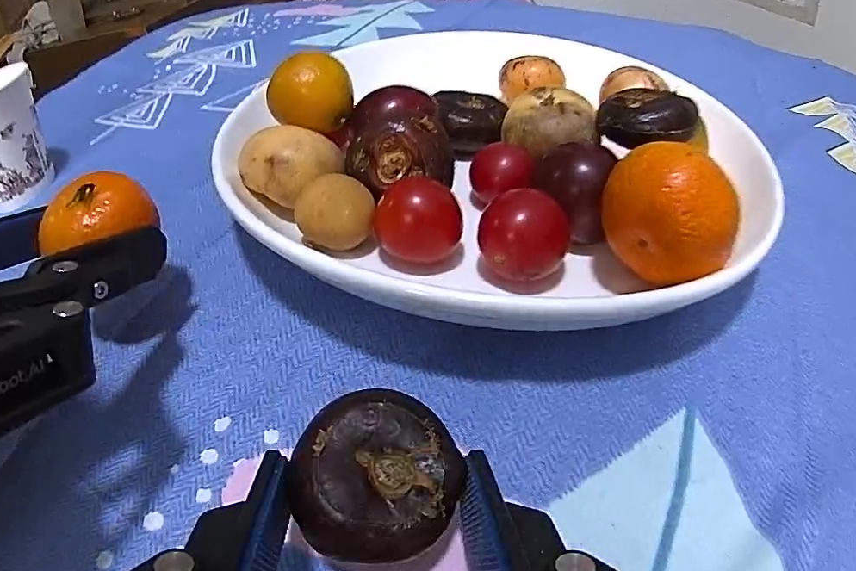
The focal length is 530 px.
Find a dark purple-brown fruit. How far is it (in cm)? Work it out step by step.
Location: (375, 468)
Edge pixels: (296, 444), (452, 514)
Size in the image = √((452 − 296)² + (514 − 444)²) = 171 px
Actual size ≈ 3.8 cm
Distance = focal length × actual size ÷ size in the image = 530 × 3.8 ÷ 171 = 11.8 cm
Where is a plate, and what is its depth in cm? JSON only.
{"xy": [438, 57], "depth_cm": 29.8}
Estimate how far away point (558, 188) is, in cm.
17.5
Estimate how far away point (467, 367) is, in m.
0.171
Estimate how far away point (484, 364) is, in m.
0.170
